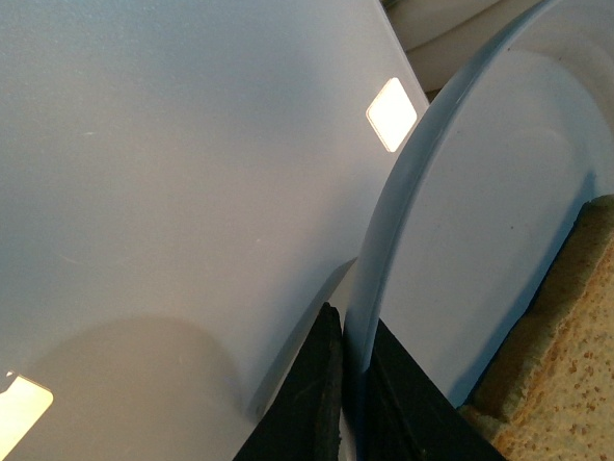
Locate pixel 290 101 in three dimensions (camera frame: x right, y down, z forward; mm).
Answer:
(-18, -138, 443)

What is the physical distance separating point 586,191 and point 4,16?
0.35 m

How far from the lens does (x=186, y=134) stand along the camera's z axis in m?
0.37

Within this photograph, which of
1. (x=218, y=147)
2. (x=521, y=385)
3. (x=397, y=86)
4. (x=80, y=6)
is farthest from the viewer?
(x=397, y=86)

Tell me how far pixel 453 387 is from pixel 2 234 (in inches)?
11.85

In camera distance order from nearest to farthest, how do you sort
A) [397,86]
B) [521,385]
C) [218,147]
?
[521,385] < [218,147] < [397,86]

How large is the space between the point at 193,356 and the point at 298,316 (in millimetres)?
125

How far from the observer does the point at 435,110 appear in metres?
0.09

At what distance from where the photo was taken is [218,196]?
392 mm

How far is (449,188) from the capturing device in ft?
0.39

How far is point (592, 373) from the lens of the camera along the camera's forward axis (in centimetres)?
13.7

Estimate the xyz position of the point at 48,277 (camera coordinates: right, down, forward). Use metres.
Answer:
(-0.190, 0.034, 0.301)

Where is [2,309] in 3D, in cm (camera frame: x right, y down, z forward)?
(-21.1, 5.5, 28.5)

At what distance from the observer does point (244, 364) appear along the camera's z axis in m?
0.41

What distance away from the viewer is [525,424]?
0.12m

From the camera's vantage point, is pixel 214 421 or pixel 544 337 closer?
pixel 544 337

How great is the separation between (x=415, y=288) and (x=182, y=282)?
0.953 feet

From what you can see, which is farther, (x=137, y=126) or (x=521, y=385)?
(x=137, y=126)

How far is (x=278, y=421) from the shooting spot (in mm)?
65

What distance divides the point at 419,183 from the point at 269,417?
51mm

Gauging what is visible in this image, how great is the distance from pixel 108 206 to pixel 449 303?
0.29m

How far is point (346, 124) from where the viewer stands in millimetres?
497
